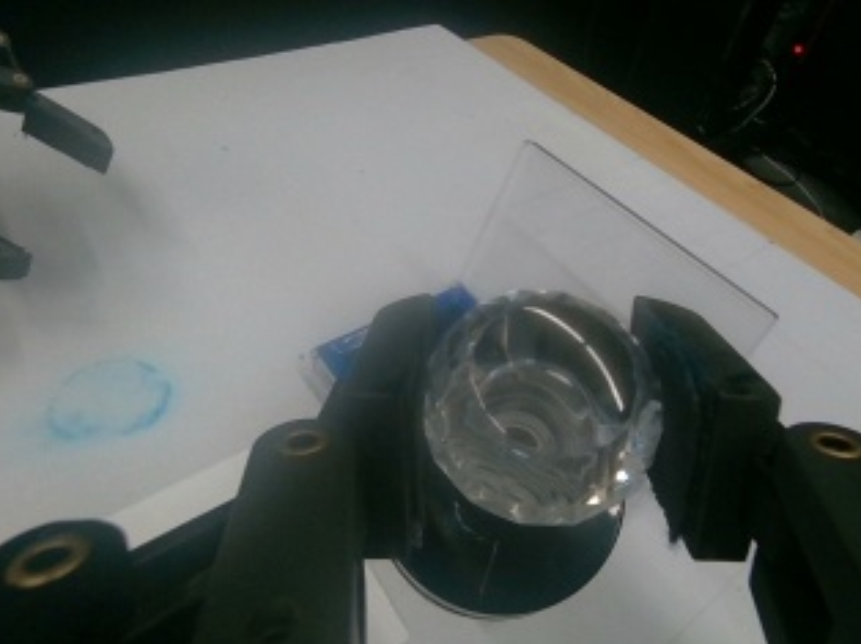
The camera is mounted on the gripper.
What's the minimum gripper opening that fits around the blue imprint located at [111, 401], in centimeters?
approx. 5 centimeters
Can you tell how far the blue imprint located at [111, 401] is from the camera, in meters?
approx. 0.26 meters
